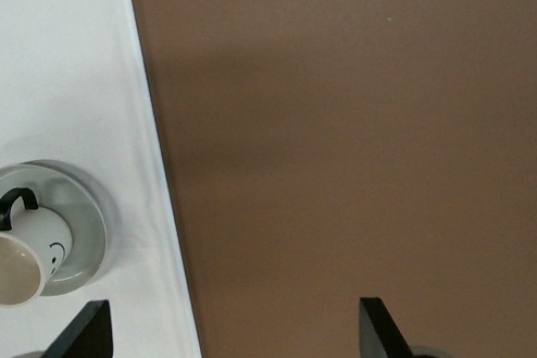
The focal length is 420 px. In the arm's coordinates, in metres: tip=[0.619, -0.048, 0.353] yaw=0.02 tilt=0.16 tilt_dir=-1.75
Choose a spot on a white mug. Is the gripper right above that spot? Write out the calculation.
White mug: pixel (8, 262)
Going straight down, the gripper lands at: (260, 123)
Offset right in the picture ≈ -0.288 m
Offset up in the picture ≈ -0.143 m
Picture right, in the arm's axes = (cos(yaw), sin(yaw)) = (cos(0.02), sin(0.02)) = (1.000, 0.020)
Picture up, in the arm's axes = (-sin(yaw), cos(yaw)) = (-0.020, 1.000)
Move = offset right × picture right + offset up × picture up = -0.288 × (1.000, 0.020) + (-0.143) × (-0.020, 1.000) = (-0.285, -0.149) m
Goal = tip + move = (0.619, -0.048) + (-0.285, -0.149) = (0.334, -0.197) m
Distance to move = √((-0.285)² + (-0.149)²) = 0.322 m
Lined up (within 0.02 m)? 0.322 ≥ 0.02, so no
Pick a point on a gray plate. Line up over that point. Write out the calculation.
Gray plate: pixel (59, 192)
Going straight down, the gripper lands at: (260, 123)
Offset right in the picture ≈ -0.259 m
Offset up in the picture ≈ -0.088 m
Picture right, in the arm's axes = (cos(yaw), sin(yaw)) = (cos(0.02), sin(0.02)) = (1.000, 0.020)
Picture up, in the arm's axes = (-sin(yaw), cos(yaw)) = (-0.020, 1.000)
Move = offset right × picture right + offset up × picture up = -0.259 × (1.000, 0.020) + (-0.088) × (-0.020, 1.000) = (-0.257, -0.093) m
Goal = tip + move = (0.619, -0.048) + (-0.257, -0.093) = (0.362, -0.141) m
Distance to move = √((-0.257)² + (-0.093)²) = 0.273 m
Lined up to begin with (within 0.02 m)? 0.273 ≥ 0.02, so no
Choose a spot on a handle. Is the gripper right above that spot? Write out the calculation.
Handle: pixel (3, 208)
Going straight down, the gripper lands at: (260, 123)
Offset right in the picture ≈ -0.288 m
Offset up in the picture ≈ -0.081 m
Picture right, in the arm's axes = (cos(yaw), sin(yaw)) = (cos(0.02), sin(0.02)) = (1.000, 0.020)
Picture up, in the arm's axes = (-sin(yaw), cos(yaw)) = (-0.020, 1.000)
Move = offset right × picture right + offset up × picture up = -0.288 × (1.000, 0.020) + (-0.081) × (-0.020, 1.000) = (-0.286, -0.087) m
Goal = tip + move = (0.619, -0.048) + (-0.286, -0.087) = (0.333, -0.135) m
Distance to move = √((-0.286)² + (-0.087)²) = 0.299 m
Lined up (within 0.02 m)? 0.299 ≥ 0.02, so no
